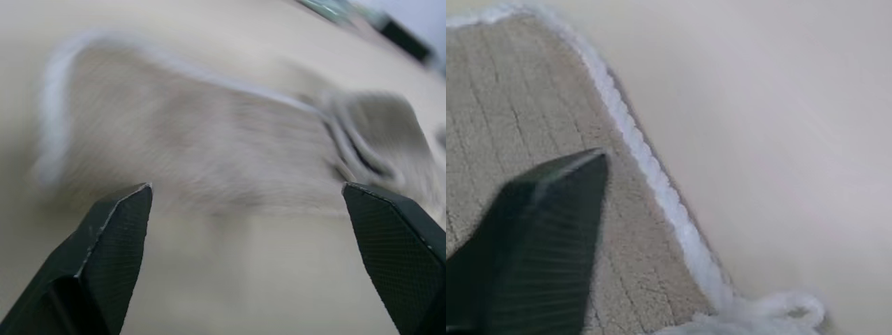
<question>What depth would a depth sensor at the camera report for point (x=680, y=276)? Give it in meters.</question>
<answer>Depth: 0.203 metres.</answer>
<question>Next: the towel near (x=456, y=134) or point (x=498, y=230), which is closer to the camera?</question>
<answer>Pretty sure it's point (x=498, y=230).</answer>
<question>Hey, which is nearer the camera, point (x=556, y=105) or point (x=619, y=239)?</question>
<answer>It looks like point (x=619, y=239) is nearer.</answer>
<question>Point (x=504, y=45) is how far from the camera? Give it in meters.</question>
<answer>The camera is 0.303 metres from point (x=504, y=45).</answer>
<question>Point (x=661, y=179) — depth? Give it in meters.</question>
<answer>It's about 0.241 metres away.</answer>
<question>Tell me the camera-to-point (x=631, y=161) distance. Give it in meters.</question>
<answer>Maybe 0.244 metres.</answer>
